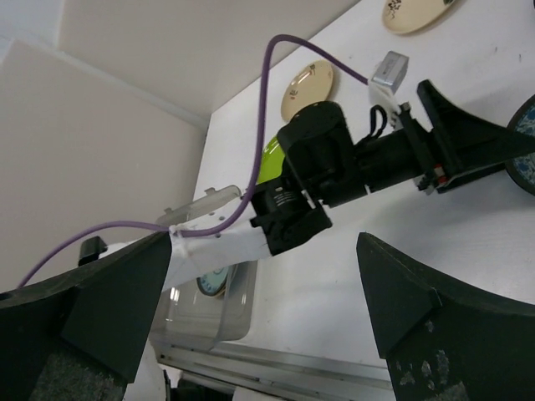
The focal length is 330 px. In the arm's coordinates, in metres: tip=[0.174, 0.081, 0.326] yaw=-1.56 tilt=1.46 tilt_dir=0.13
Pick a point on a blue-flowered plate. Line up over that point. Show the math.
Blue-flowered plate: at (521, 167)
Going straight down, the gripper lands at: (505, 323)
Offset right in the image ≈ 0.066 m
Offset up in the image ≈ 0.153 m
Image right, in the arm's axes = (cos(yaw), sin(yaw)) = (cos(-1.56), sin(-1.56)) = (0.011, -1.000)
Image up, in the arm's axes = (-sin(yaw), cos(yaw)) = (1.000, 0.011)
Move = offset right × image right + offset up × image up = 0.066 × (0.011, -1.000) + 0.153 × (1.000, 0.011) = (0.154, -0.064) m
New position = tip + move = (0.174, 0.081) + (0.154, -0.064) = (0.328, 0.017) m
Length of the move = √(0.154² + (-0.064)²) = 0.167 m
Lined up before moving (within 0.02 m)? 0.167 ≥ 0.02, so no
